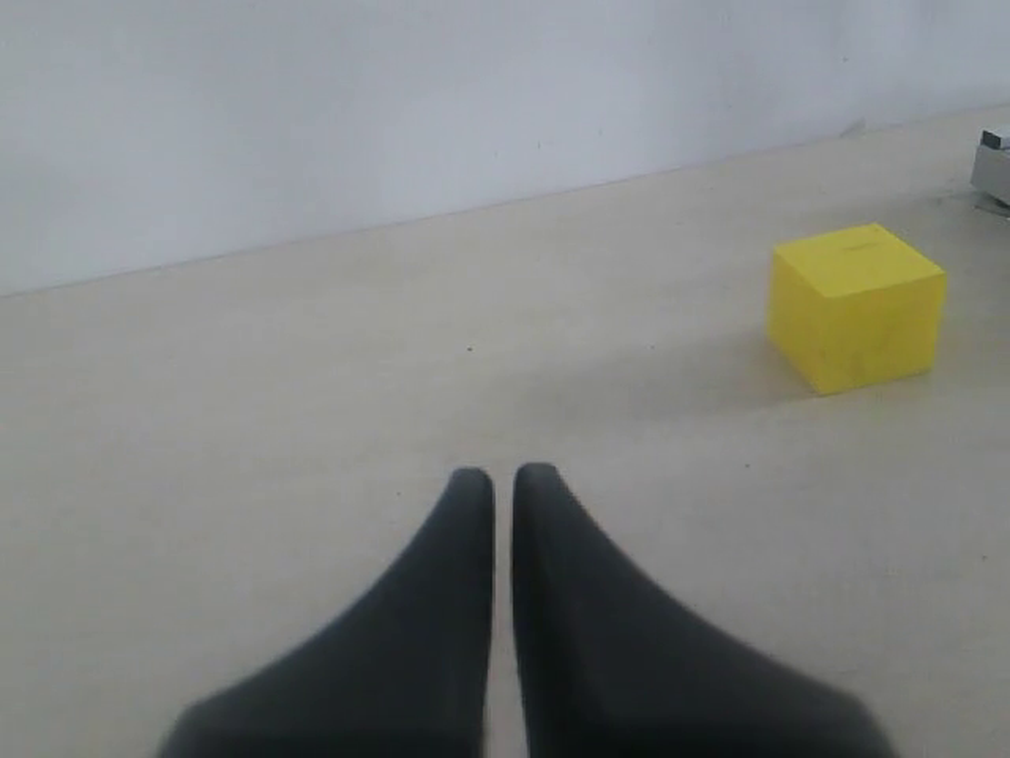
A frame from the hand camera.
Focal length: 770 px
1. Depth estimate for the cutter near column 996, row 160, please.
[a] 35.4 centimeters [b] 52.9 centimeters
b
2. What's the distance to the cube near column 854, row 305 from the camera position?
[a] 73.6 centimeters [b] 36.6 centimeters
b
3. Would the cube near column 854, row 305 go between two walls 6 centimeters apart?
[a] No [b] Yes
a
